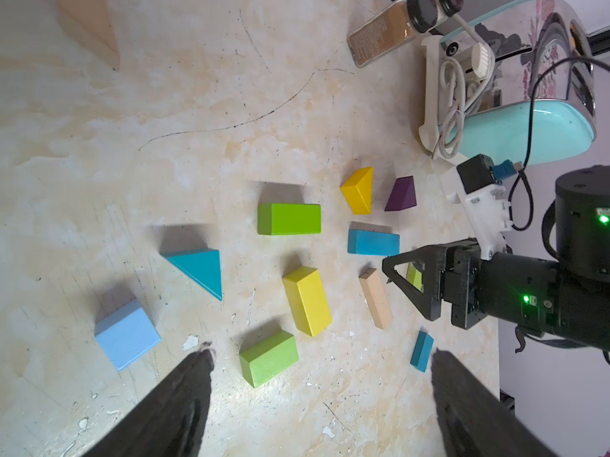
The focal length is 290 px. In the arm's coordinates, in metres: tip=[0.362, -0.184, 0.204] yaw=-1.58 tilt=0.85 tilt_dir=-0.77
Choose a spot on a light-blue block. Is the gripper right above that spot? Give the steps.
Light-blue block: pixel (127, 336)
Spot straight below the gripper: (177, 291)
Offset right in the image ~ -0.038 m
Offset up in the image ~ -0.021 m
Image right, in the arm's axes = (cos(yaw), sin(yaw)) = (cos(-1.58), sin(-1.58)) = (-0.009, -1.000)
Image up, in the arm's axes = (-sin(yaw), cos(yaw)) = (1.000, -0.009)
Move = offset right * image right + offset up * image up = -0.038 * (-0.009, -1.000) + (-0.021) * (1.000, -0.009) = (-0.021, 0.038) m
New position = tip + move = (0.362, -0.184) + (-0.021, 0.038) = (0.341, -0.146) m
Length of the move = sqrt((-0.021)**2 + 0.038**2) = 0.043 m
Lined up (within 0.02 m)? 0.043 >= 0.02, so no
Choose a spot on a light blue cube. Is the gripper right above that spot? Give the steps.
Light blue cube: pixel (365, 242)
Spot straight below the gripper: (177, 291)
Offset right in the image ~ 0.219 m
Offset up in the image ~ 0.038 m
Image right, in the arm's axes = (cos(yaw), sin(yaw)) = (cos(-1.58), sin(-1.58)) = (-0.009, -1.000)
Image up, in the arm's axes = (-sin(yaw), cos(yaw)) = (1.000, -0.009)
Move = offset right * image right + offset up * image up = 0.219 * (-0.009, -1.000) + 0.038 * (1.000, -0.009) = (0.036, -0.219) m
New position = tip + move = (0.362, -0.184) + (0.036, -0.219) = (0.398, -0.403) m
Length of the move = sqrt(0.036**2 + (-0.219)**2) = 0.222 m
Lined up (within 0.02 m)? 0.222 >= 0.02, so no
